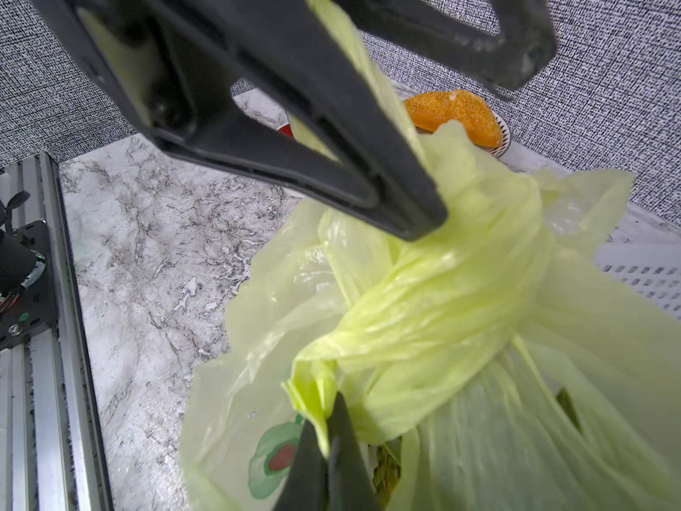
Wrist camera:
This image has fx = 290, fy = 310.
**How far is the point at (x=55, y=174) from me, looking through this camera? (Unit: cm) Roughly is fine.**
51

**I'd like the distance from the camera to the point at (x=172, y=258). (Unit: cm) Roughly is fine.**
39

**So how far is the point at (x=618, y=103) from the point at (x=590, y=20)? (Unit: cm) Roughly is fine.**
12

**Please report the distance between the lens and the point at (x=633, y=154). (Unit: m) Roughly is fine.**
0.44

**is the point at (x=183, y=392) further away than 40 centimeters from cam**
no

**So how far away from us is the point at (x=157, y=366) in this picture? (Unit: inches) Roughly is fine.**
12

